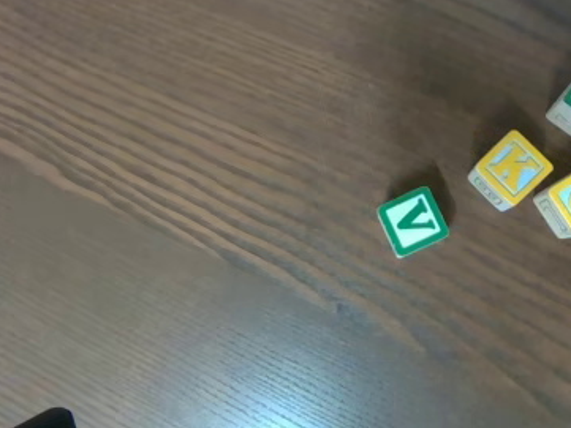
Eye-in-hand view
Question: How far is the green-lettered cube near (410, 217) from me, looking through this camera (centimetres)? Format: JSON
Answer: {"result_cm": 28.0}

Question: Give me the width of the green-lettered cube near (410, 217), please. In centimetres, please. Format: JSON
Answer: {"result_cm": 3.1}

